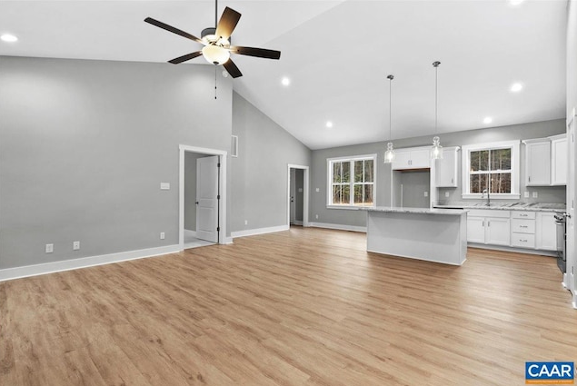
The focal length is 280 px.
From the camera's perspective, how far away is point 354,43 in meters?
4.83

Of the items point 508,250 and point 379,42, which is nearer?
point 379,42

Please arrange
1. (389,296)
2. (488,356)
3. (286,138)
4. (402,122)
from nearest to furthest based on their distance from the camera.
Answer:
1. (488,356)
2. (389,296)
3. (402,122)
4. (286,138)

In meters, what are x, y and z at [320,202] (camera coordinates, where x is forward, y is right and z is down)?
(9.60, 1.11, 0.32)

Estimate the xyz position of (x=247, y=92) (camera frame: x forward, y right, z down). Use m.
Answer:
(7.21, -1.07, -2.64)

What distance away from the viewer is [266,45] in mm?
5254

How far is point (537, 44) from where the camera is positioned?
4.16 meters

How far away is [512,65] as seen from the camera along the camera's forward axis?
15.2ft

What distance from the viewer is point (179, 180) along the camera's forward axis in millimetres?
5457

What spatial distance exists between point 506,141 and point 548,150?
2.58 ft

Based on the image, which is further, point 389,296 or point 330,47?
point 330,47

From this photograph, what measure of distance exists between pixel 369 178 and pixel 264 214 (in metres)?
3.43

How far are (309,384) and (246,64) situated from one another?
19.9 ft

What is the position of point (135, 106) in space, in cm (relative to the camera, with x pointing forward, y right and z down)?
(491, -272, -154)

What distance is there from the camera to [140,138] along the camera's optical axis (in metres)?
4.96

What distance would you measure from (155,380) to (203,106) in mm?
5228

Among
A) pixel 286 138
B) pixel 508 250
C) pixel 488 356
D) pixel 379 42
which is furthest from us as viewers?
pixel 286 138

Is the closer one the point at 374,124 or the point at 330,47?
the point at 330,47

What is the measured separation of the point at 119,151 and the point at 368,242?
192 inches

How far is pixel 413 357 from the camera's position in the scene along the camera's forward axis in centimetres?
198

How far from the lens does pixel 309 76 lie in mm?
6036

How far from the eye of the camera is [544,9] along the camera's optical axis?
3.62 meters

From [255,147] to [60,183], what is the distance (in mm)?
4536
